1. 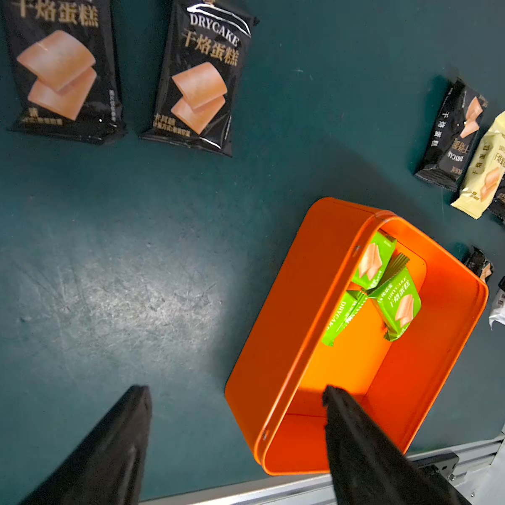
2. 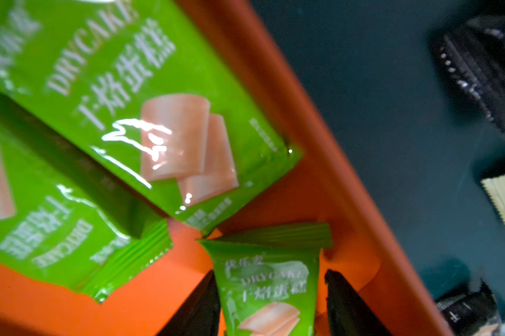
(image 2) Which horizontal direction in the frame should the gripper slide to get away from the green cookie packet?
Right
